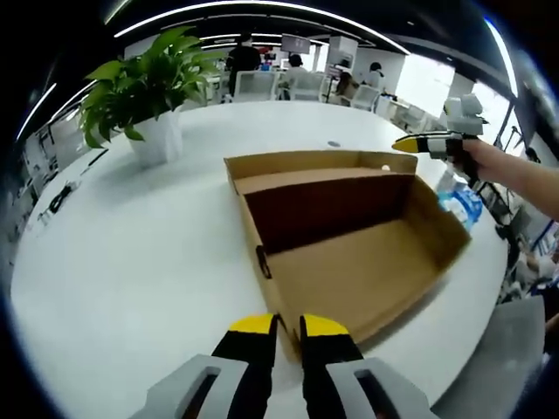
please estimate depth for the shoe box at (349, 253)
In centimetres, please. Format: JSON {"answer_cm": 23.6}
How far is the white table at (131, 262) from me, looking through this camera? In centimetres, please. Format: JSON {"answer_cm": 19.7}
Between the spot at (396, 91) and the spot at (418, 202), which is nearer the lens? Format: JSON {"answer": "spot at (418, 202)"}
